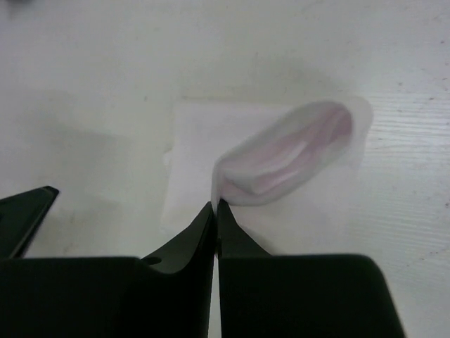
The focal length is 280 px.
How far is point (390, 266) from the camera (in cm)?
23.7
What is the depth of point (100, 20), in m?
0.37
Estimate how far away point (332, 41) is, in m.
0.26
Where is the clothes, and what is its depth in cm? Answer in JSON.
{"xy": [288, 151], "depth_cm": 25.4}
